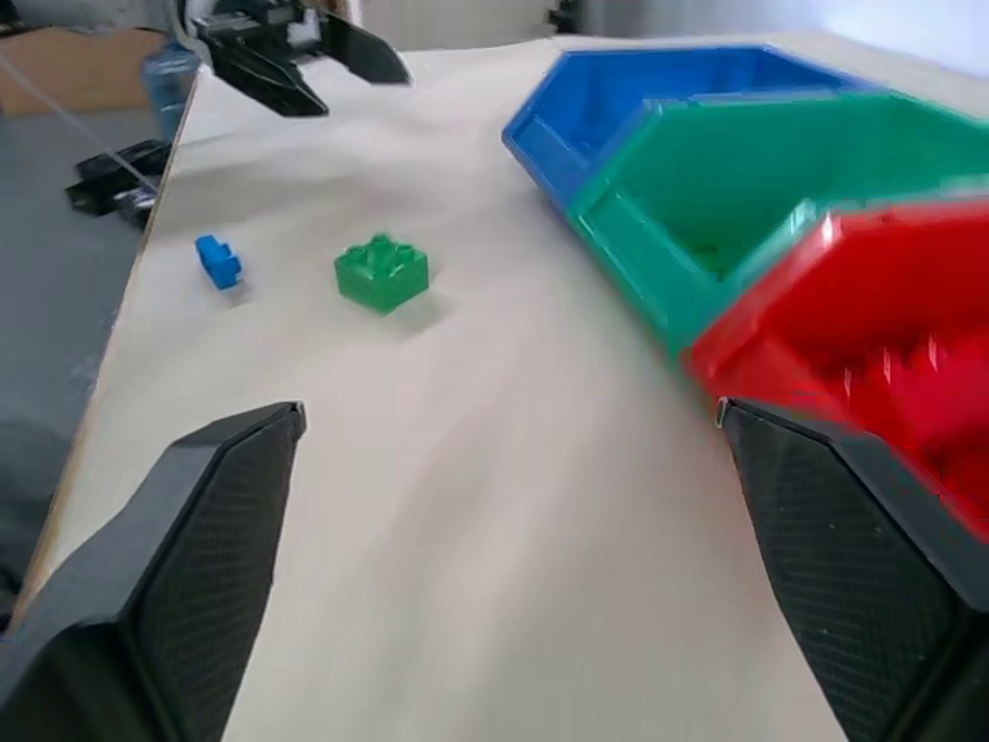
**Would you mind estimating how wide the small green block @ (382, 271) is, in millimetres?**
about 42 millimetres

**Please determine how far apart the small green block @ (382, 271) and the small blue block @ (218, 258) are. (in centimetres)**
about 8.2 centimetres

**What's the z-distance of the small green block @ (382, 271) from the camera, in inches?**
about 11.1 inches

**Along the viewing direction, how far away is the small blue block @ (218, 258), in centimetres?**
about 29.4 centimetres

